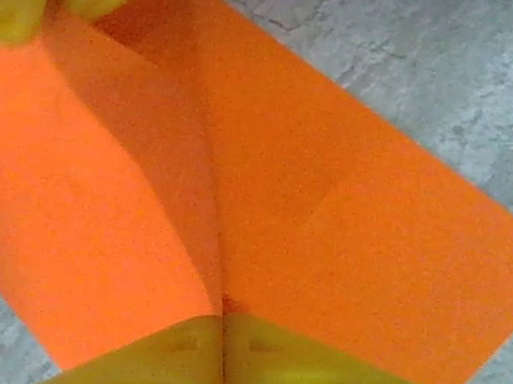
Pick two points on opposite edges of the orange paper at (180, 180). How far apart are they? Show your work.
Real size ≈ 9.5 cm
Opposite edges: (53, 353), (281, 45)
Size in the image = √((281 − 53)² + (353 − 45)²) = 383 px
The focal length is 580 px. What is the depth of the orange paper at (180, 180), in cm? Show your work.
Depth = focal length × real size ÷ size in the image = 580 × 9.5 ÷ 383 = 14.4 cm
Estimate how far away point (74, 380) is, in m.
0.070
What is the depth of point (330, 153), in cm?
12.2
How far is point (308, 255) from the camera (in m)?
0.122
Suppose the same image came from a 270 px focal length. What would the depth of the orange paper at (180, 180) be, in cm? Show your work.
Depth = focal length × real size ÷ size in the image = 270 × 9.5 ÷ 383 = 6.7 cm
